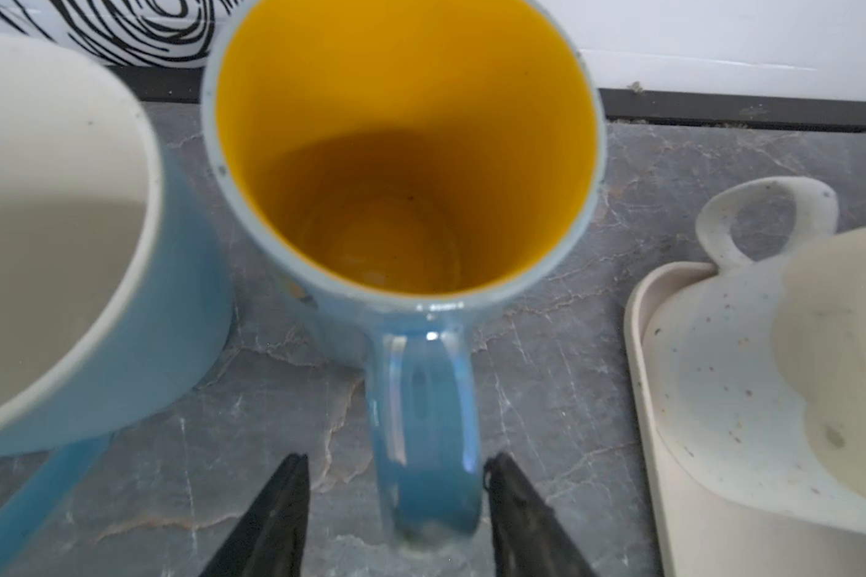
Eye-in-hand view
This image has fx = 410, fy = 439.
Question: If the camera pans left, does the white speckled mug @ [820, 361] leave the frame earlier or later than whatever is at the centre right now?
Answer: earlier

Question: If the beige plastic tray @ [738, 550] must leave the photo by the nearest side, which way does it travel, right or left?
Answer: right

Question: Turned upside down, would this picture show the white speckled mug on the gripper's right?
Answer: no

